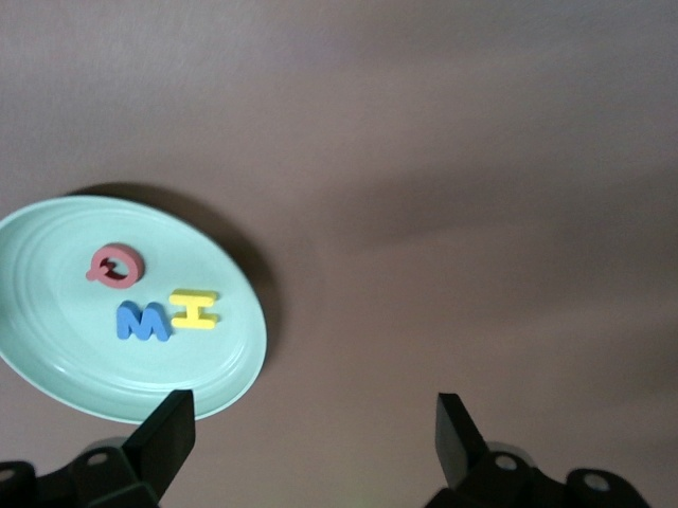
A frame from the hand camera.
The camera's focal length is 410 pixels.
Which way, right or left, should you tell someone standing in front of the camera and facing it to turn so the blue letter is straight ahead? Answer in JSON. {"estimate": "right"}
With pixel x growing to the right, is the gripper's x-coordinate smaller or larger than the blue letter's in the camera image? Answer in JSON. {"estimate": "larger"}
